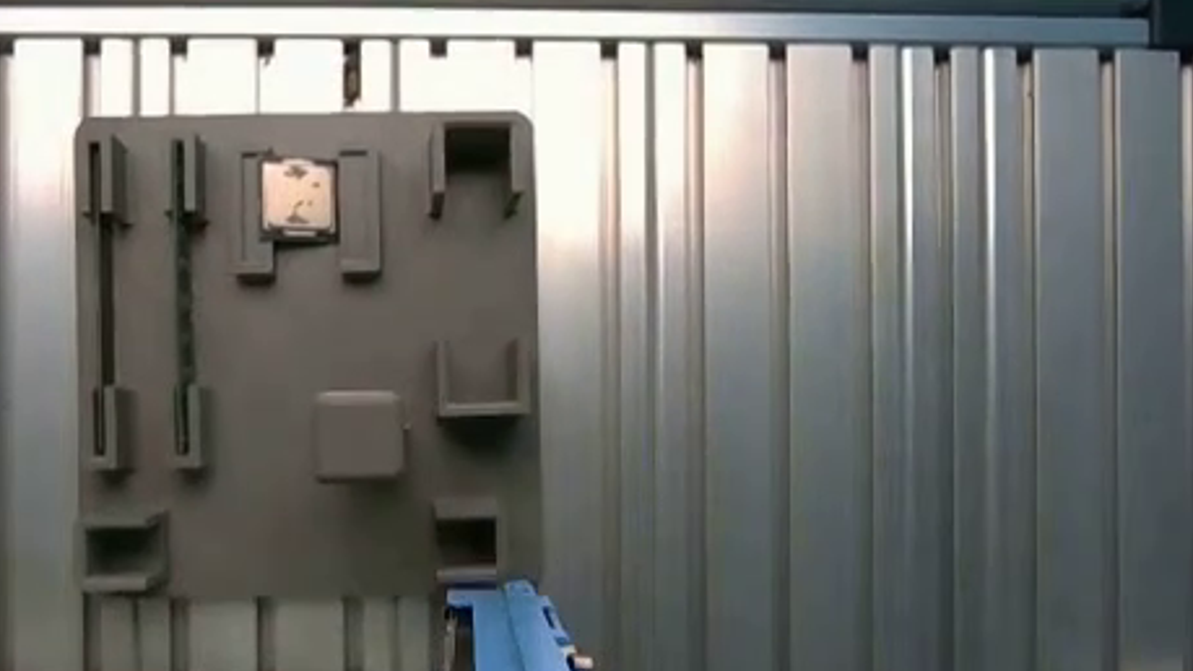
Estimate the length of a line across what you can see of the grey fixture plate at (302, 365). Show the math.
Actual span ≈ 21.8 cm
Edges: (307, 115), (311, 599)
Span in pixels = √((311 − 307)² + (599 − 115)²) = 484 px
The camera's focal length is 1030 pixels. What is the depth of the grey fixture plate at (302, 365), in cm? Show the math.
Distance from the camera = focal length × actual span / span in pixels = 1030 × 21.8 / 484 = 46.4 cm
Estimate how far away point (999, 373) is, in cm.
48.3
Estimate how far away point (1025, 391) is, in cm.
48.4
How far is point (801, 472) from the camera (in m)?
0.479
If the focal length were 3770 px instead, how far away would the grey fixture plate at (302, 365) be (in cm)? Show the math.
Distance from the camera = focal length × actual span / span in pixels = 3770 × 21.8 / 484 = 169.8 cm
